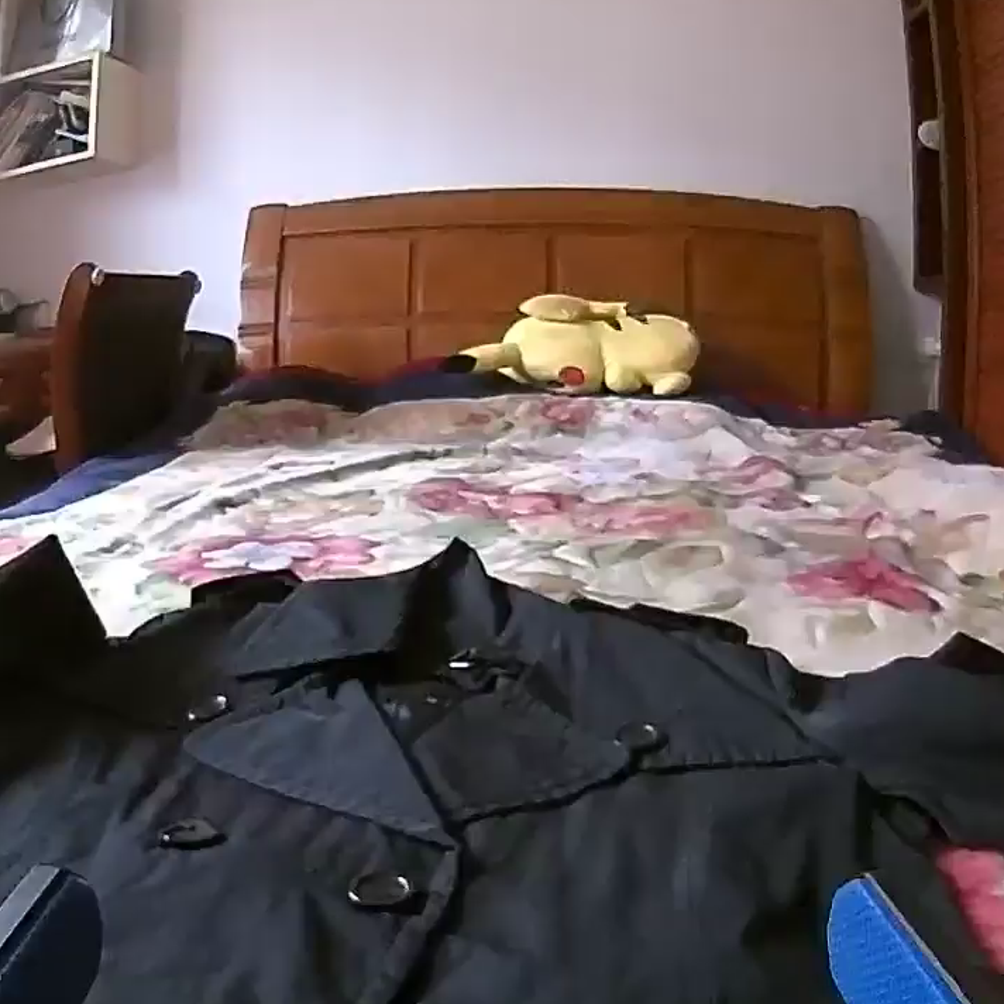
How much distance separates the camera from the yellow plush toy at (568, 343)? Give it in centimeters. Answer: 157.3 cm.
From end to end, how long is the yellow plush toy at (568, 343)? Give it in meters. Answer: 0.356 m.
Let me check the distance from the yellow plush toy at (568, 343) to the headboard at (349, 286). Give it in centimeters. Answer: 53.9 cm.
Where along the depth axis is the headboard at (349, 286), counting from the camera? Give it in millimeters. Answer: 1789 mm.
